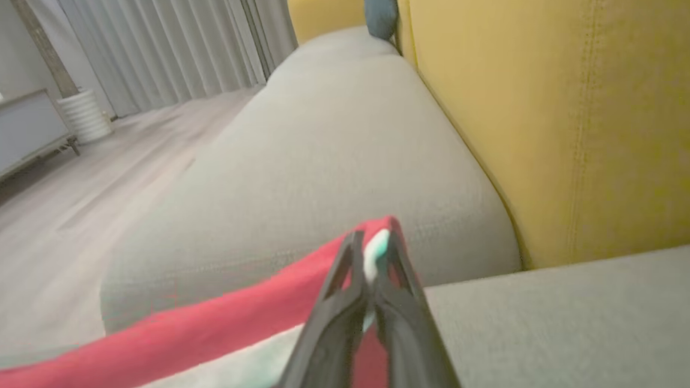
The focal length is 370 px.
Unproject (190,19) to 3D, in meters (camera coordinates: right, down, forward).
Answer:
(-1.322, -1.498, 3.300)

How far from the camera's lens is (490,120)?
0.496 metres

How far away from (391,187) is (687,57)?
1.017 ft

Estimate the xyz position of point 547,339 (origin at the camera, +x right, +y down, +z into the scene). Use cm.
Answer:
(12.8, 9.2, 22.1)

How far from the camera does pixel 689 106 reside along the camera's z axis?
281 millimetres

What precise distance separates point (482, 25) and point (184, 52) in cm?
351.3

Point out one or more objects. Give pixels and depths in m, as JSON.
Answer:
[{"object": "sofa seat", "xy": [637, 348], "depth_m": 0.199}]

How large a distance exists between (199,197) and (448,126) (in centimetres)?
43.7

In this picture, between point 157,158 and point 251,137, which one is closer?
point 251,137

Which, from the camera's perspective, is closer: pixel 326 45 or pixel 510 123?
pixel 510 123

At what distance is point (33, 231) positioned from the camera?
5.470ft

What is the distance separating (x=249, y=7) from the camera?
324.7 centimetres

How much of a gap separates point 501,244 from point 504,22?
255 millimetres

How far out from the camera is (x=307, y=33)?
100.94 inches

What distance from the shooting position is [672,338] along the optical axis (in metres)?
0.199

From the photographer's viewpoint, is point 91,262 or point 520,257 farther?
point 91,262

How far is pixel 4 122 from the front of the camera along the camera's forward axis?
223.3 centimetres

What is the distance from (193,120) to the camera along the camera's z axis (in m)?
2.835
